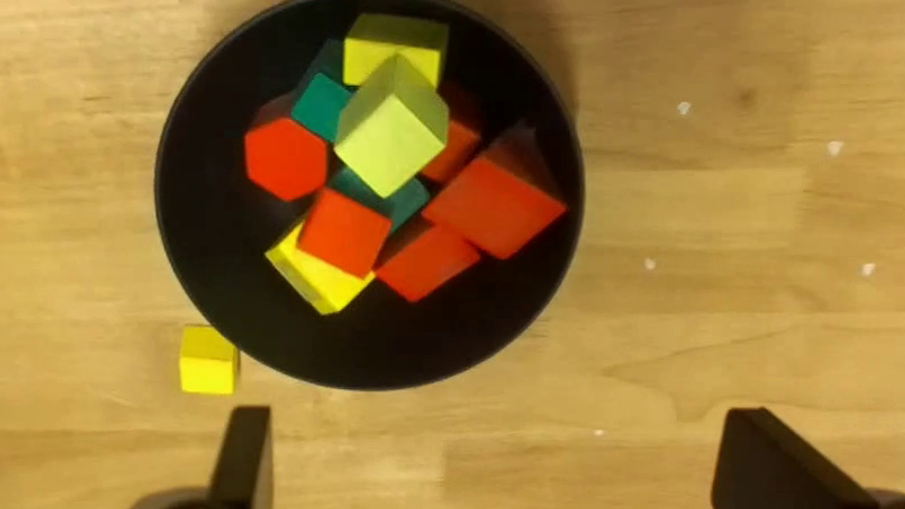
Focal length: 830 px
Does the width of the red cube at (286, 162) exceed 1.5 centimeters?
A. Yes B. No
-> A
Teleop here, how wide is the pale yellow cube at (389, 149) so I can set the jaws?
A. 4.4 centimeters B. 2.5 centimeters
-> A
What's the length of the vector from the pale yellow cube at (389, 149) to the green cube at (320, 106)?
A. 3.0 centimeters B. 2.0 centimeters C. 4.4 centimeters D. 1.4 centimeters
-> C
